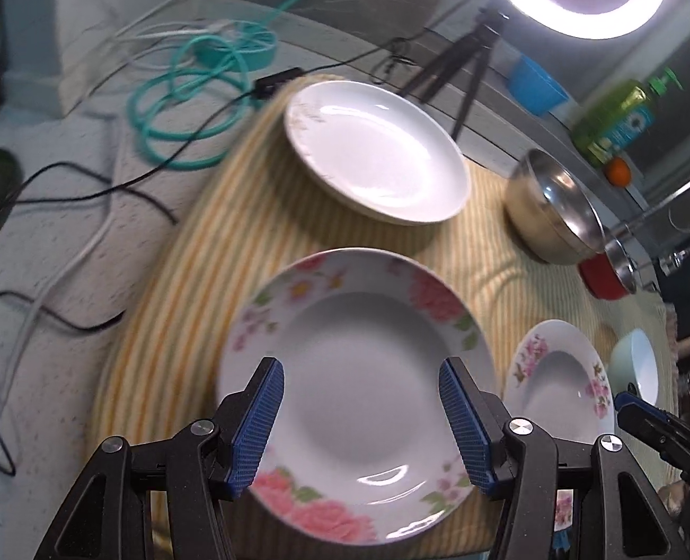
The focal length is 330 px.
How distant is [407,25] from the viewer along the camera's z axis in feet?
1.16

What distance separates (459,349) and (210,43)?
1.387 feet

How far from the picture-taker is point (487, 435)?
0.228ft

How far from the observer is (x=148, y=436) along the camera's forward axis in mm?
139

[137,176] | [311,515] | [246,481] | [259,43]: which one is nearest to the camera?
[246,481]

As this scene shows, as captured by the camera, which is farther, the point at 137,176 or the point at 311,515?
the point at 137,176

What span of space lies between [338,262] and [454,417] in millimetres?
118

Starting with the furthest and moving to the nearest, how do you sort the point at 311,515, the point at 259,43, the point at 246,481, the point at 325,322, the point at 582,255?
the point at 259,43, the point at 582,255, the point at 325,322, the point at 311,515, the point at 246,481

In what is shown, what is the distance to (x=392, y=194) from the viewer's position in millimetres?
275

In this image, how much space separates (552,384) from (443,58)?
38.8cm

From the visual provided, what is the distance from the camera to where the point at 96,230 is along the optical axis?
7.66 inches

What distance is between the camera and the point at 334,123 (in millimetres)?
286

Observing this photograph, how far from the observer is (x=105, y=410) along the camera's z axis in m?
0.13

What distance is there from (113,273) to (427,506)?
0.846ft

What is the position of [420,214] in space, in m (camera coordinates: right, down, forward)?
(0.063, -0.055, 0.261)

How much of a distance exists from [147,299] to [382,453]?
0.17 m

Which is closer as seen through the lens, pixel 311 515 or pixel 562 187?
pixel 311 515

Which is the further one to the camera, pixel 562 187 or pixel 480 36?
pixel 562 187

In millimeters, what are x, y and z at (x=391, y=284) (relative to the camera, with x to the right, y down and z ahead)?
(30, 3, 206)

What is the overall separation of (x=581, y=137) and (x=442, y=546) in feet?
2.18

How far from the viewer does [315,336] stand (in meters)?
0.19

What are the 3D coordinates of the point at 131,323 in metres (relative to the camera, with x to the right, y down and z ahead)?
(-0.125, 0.025, 0.159)

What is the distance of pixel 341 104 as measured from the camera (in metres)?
0.29
